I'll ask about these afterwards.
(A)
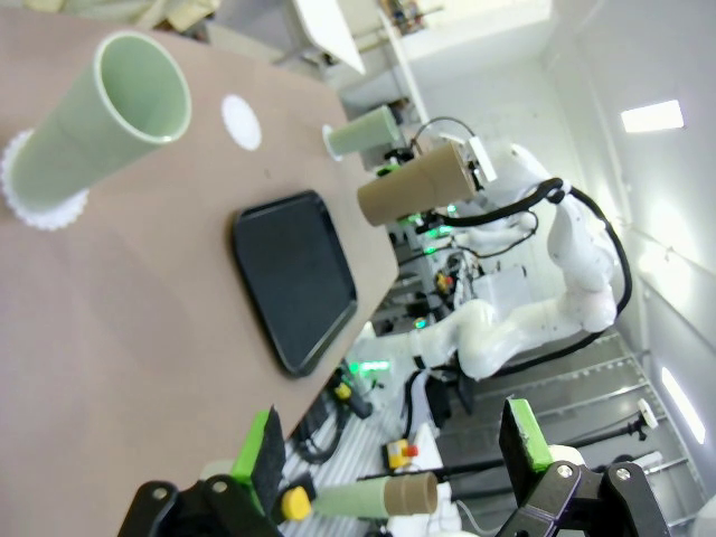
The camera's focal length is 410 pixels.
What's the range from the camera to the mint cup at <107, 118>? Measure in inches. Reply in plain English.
The mint cup at <107, 118> sits about 7.7 inches away.

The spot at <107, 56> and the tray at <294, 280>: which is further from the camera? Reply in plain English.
Looks like the tray at <294, 280>.

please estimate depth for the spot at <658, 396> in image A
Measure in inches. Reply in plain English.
Maybe 124.3 inches.

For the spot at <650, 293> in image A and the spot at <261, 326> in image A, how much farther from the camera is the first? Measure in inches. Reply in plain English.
It's 115.7 inches farther away.

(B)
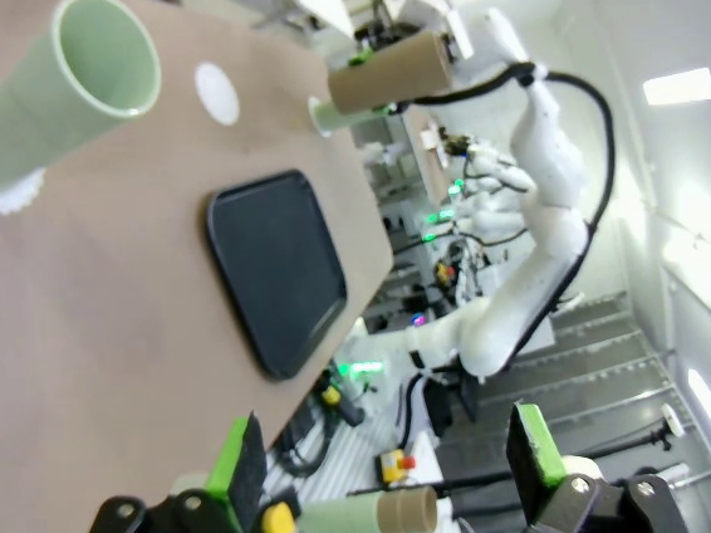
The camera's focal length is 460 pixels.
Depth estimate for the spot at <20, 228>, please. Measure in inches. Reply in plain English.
I'd estimate 11.5 inches.

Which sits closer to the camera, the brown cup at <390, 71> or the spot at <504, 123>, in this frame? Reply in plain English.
The closer one is the brown cup at <390, 71>.

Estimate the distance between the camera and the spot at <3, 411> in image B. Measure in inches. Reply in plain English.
Maybe 9.5 inches.

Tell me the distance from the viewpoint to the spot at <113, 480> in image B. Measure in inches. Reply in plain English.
Maybe 12.3 inches.

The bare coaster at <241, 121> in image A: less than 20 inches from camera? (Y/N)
N.

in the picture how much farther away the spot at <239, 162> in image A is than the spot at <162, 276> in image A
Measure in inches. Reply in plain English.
It's 7.5 inches deeper.

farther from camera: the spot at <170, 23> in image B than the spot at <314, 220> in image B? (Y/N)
N.

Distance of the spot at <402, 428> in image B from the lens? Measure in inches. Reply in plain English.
Depth: 53.1 inches.

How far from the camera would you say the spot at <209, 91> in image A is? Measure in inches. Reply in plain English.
21.6 inches.

